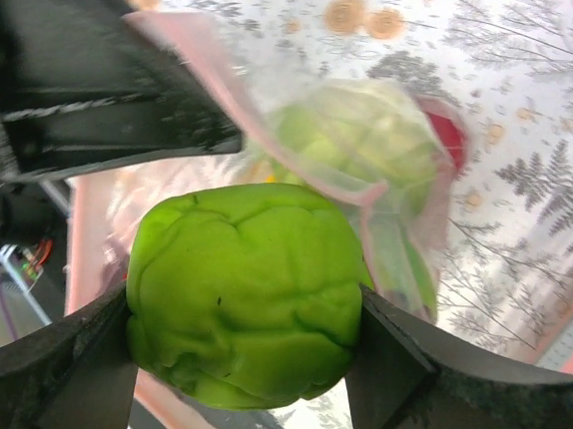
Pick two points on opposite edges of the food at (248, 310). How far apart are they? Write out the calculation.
Actual size ≈ 5.7 cm
Edge pixels: (248, 185), (248, 408)
Apparent size = 408 − 185 = 223 px
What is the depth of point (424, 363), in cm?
7.4
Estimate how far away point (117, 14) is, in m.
0.13
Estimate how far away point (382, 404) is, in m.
0.10
